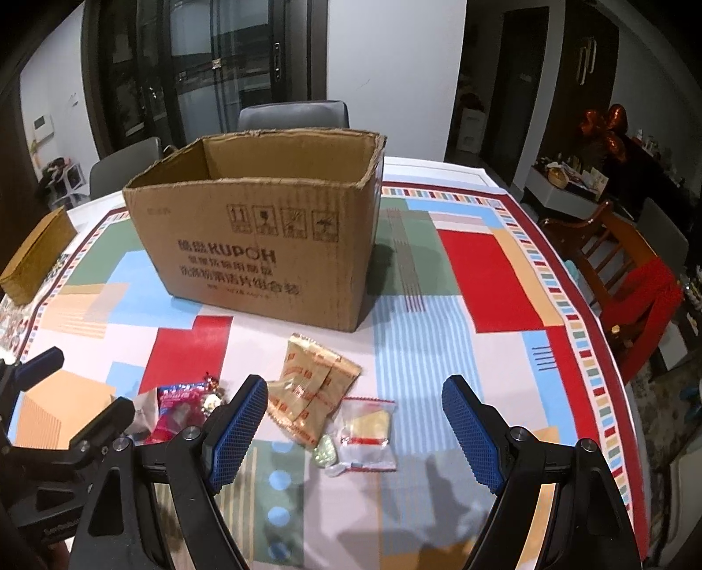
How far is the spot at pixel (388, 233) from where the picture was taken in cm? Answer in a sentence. The camera is 37.8 cm from the spot at pixel (388, 233).
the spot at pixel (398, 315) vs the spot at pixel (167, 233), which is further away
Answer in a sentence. The spot at pixel (398, 315) is farther.
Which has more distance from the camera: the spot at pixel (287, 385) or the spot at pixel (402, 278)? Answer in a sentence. The spot at pixel (402, 278) is further.
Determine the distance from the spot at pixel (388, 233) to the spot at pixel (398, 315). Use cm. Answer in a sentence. It comes to 14.6 cm.
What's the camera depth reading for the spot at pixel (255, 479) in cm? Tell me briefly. Around 16.2 cm.
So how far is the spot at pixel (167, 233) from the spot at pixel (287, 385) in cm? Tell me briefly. Approximately 17.2 cm.
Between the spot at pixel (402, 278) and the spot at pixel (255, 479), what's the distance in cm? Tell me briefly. About 25.8 cm, straight-line.
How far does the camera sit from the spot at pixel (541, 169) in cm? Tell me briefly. Close to 170.5 cm.
